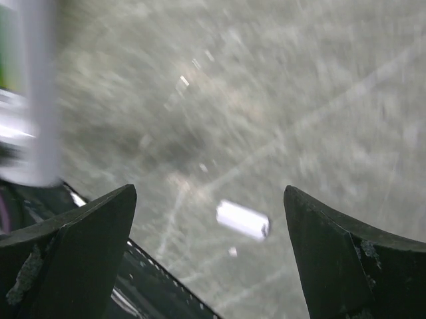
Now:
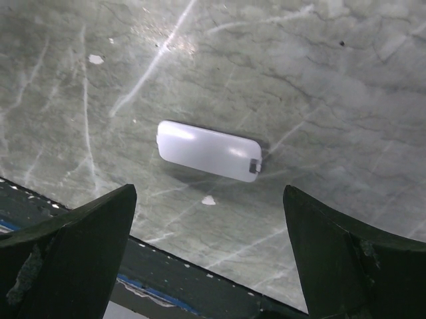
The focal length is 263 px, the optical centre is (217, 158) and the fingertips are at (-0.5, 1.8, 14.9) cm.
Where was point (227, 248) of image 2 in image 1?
[235, 290]
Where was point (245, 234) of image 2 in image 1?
[248, 279]
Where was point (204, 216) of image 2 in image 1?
[226, 262]
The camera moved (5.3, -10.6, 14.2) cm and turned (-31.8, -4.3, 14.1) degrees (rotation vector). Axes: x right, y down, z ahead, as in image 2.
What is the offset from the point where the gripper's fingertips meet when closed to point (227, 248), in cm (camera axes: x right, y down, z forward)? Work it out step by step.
In image 1: (235, 290)
Lens distortion: small
Without the rotation = (235, 290) rotated by (31.8, 4.3, -14.1) degrees = (264, 126)
Parallax in y = 126 - 248 = -122 px
Pixels from centre = 126 - 158 = -32 px
Depth = (focal length × move down - pixels from centre × move ahead) / parallax = (263 × (-10.6) - (-32) × 14.2) / (-122) = (-2787.8 - (-454.4)) / (-122) = -2333.4 / (-122) = 19.1 cm
Right of the camera = (x - centre x) × depth / focal length = (227 - 217) × 19.1 / 263 = 0.7 cm
Down from the camera = (y - centre y) × depth / focal length = (248 - 158) × 19.1 / 263 = 6.5 cm
From the fingertips = (right, down, depth) - fingertips = (0.7, 6.5, 19.1) - (-0.5, 1.8, 14.9) = (1.2, 4.7, 4.2) cm
Between the fingers? no
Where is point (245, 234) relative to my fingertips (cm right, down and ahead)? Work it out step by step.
In image 1: (248, 279)
Lens distortion: small
Without the rotation = (248, 279) rotated by (31.8, 4.3, -14.1) degrees = (275, 114)
Parallax in y = 114 - 234 = -120 px
Pixels from centre = 114 - 158 = -44 px
Depth = (focal length × move down - pixels from centre × move ahead) / parallax = (263 × (-10.6) - (-44) × 14.2) / (-120) = (-2787.8 - (-624.8)) / (-120) = -2163 / (-120) = 18.0 cm
Right of the camera = (x - centre x) × depth / focal length = (245 - 217) × 18.0 / 263 = 1.9 cm
Down from the camera = (y - centre y) × depth / focal length = (234 - 158) × 18.0 / 263 = 5.2 cm
From the fingertips = (right, down, depth) - fingertips = (1.9, 5.2, 18.0) - (-0.5, 1.8, 14.9) = (2.4, 3.4, 3.1) cm
Between the fingers? no
